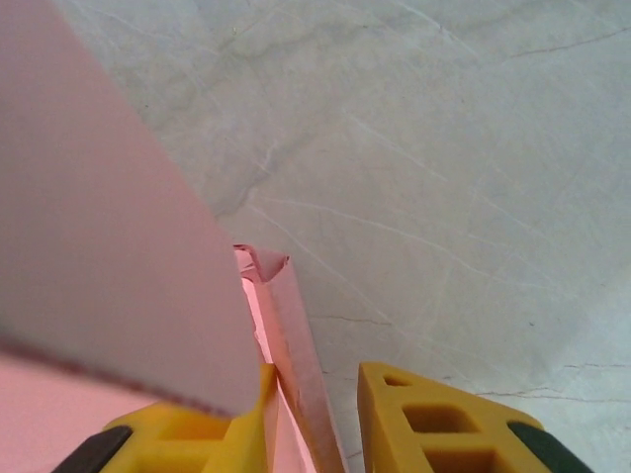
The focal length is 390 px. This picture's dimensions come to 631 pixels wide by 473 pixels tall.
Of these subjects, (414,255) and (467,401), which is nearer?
(467,401)

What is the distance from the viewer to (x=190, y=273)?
0.356 feet

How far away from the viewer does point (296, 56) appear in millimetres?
110

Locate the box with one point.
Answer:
[286,326]

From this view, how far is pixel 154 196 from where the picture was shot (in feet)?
0.363

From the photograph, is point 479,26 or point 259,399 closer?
point 259,399

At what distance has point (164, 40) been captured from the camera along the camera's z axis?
111 mm

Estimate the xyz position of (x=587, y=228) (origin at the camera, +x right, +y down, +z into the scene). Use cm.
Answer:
(7.8, -0.2, 11.1)

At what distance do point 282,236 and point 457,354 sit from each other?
6.2 centimetres

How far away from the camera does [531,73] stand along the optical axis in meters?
0.109

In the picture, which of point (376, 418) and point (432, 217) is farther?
point (432, 217)

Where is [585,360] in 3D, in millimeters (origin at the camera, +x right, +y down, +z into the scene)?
(79, 36, 113)

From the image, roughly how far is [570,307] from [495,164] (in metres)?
0.047

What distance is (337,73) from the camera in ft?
0.361

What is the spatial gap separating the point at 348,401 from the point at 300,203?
0.060m

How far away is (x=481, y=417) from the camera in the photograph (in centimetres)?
6.4

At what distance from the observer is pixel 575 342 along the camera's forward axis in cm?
11.3

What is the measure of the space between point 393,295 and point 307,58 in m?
0.072
